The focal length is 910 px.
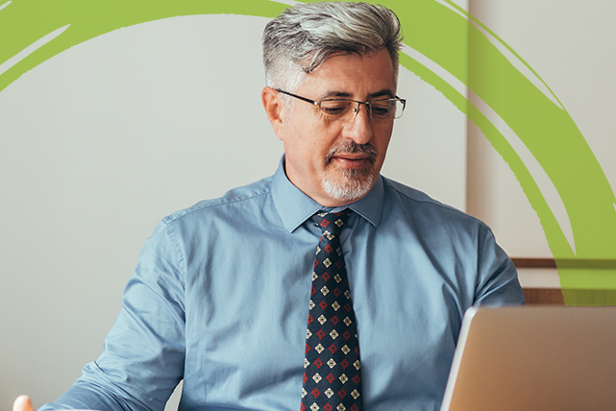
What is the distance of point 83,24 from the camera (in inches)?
114

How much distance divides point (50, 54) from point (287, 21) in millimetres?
1232

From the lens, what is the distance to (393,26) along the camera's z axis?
1.96 metres

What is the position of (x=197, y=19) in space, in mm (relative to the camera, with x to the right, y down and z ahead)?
(-356, -596, 2935)

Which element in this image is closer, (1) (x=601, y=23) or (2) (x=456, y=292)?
(2) (x=456, y=292)

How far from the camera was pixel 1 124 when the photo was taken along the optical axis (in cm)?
289

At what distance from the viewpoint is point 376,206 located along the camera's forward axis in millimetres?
1956

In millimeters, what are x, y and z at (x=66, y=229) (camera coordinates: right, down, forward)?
(-775, 76, 2879)

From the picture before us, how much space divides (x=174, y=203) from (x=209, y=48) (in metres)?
0.51

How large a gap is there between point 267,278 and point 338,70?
0.46m

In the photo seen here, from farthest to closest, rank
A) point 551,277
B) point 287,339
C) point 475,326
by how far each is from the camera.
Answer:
1. point 551,277
2. point 287,339
3. point 475,326

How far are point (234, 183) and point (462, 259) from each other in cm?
112

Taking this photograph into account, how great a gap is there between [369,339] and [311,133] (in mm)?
453

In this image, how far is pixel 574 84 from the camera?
3034 millimetres

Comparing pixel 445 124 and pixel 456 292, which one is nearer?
pixel 456 292

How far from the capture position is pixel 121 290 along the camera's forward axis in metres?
2.85

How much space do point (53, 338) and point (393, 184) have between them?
1356 mm

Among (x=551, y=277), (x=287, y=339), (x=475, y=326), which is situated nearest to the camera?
(x=475, y=326)

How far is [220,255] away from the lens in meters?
1.87

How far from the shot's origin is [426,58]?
9.65 feet

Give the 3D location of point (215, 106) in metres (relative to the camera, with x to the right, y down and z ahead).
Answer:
(-0.30, -0.32, 2.92)

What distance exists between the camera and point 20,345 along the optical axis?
2.85 metres

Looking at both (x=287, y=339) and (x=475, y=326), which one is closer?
(x=475, y=326)
